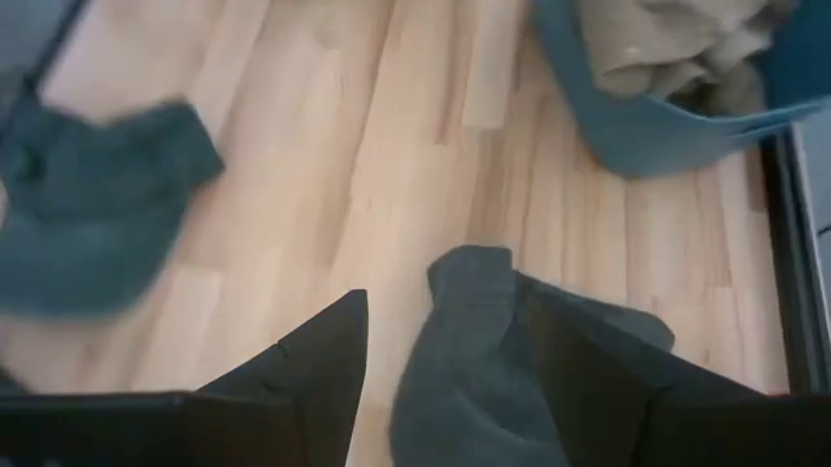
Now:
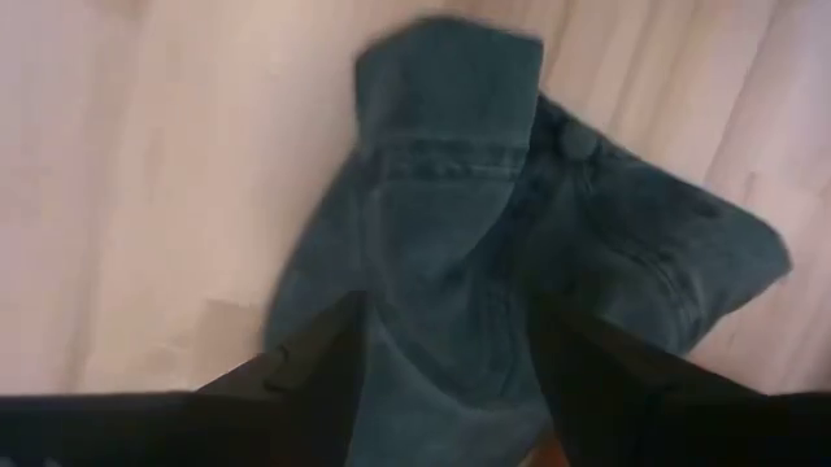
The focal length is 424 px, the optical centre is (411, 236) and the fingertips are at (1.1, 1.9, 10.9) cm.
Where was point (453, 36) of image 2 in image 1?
[471, 252]
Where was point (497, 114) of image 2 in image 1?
[496, 279]
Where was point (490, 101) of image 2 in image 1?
[491, 274]
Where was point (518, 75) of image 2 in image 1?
[502, 263]
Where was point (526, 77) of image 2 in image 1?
[506, 263]
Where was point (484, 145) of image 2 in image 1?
[493, 292]
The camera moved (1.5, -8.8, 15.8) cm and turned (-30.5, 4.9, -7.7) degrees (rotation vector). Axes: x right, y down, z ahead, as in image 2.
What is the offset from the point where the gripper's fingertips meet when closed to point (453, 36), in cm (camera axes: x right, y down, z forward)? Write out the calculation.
Same point in image 1: (471, 252)
Lens distortion: small, but the point shifts too little to triangulate reliably
Depth by eye ≈ 14.0 cm
Right of the camera = (x − centre x) × depth ÷ focal length = (453 − 411) × 14.0 ÷ 424 = 1.4 cm
Down from the camera = (y − centre y) × depth ÷ focal length = (36 − 236) × 14.0 ÷ 424 = -6.6 cm
Offset = (right, down, depth) − fingertips = (1.4, -6.6, 14.0) − (1.1, 1.9, 10.9) = (0.3, -8.5, 3.1) cm
If I closed now, would that point be between the fingertips? no
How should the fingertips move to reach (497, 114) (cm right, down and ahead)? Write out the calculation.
Same point in image 1: (496, 279)
Lens distortion: small
Without the rotation = (496, 279) rotated by (30.5, -4.9, 7.7) degrees = (473, 53)
Shift in y = 53 − 114 = -61 px
Pixels from centre = 53 − 236 = -183 px
Depth = (focal length × move down − pixels from centre × move ahead) ÷ shift = (424 × (-8.8) − (-183) × 15.8) ÷ (-61) = (-3731.2 − (-2891.4)) ÷ (-61) = -839.8 ÷ (-61) = 13.8 cm
Right of the camera = (x − centre x) × depth ÷ focal length = (497 − 411) × 13.8 ÷ 424 = 2.8 cm
Down from the camera = (y − centre y) × depth ÷ focal length = (114 − 236) × 13.8 ÷ 424 = -4.0 cm
Offset = (right, down, depth) − fingertips = (2.8, -4.0, 13.8) − (1.1, 1.9, 10.9) = (1.7, -5.9, 2.9) cm
If I closed now, would that point be between the fingertips? no
